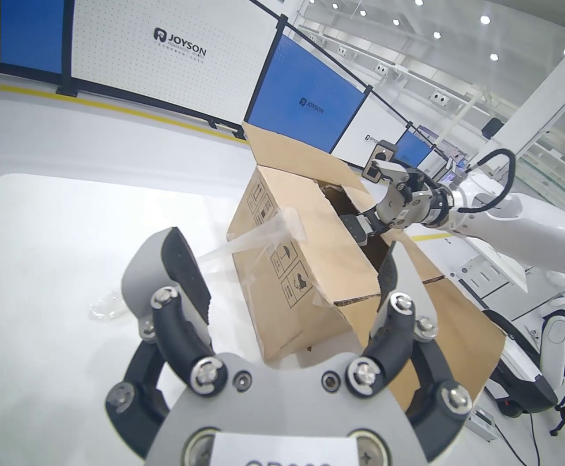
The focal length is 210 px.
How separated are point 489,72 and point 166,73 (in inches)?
309.09

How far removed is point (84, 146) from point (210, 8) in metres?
1.408

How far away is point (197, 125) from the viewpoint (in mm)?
2136

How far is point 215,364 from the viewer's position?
2.38 inches

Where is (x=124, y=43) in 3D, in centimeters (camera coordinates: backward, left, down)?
(-144.7, 124.0, -142.6)

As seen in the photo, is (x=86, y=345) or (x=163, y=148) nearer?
(x=86, y=345)

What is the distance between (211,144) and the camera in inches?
79.53

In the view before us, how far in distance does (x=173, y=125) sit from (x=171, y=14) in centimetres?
81.1

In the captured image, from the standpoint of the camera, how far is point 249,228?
0.341 m

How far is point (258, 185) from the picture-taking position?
0.318 meters

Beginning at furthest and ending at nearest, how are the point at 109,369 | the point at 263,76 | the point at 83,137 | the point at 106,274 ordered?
the point at 263,76 > the point at 83,137 > the point at 106,274 > the point at 109,369

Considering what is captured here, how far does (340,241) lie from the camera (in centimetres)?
28.8

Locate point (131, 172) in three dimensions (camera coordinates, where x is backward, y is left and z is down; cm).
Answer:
(-127.8, 98.3, -38.0)

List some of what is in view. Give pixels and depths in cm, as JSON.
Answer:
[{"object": "box", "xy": [288, 259], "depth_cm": 25.5}]

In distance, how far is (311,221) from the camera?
287 mm

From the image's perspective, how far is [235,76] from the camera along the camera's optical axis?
1.972 meters

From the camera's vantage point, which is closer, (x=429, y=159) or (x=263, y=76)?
(x=263, y=76)

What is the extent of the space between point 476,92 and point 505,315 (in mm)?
6487
